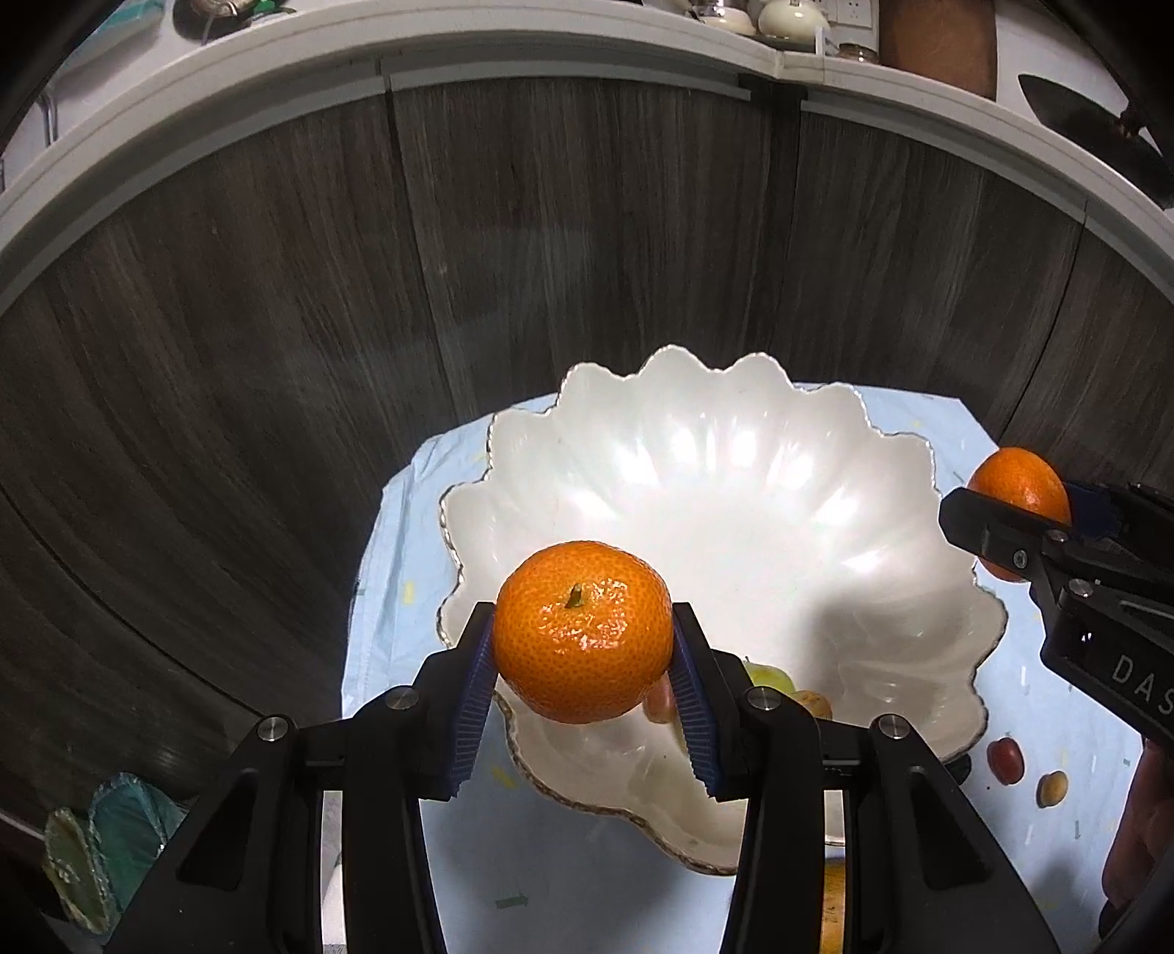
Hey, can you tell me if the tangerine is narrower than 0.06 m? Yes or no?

yes

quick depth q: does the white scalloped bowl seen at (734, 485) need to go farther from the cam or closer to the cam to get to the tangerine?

closer

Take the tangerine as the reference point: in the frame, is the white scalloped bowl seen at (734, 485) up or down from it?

up

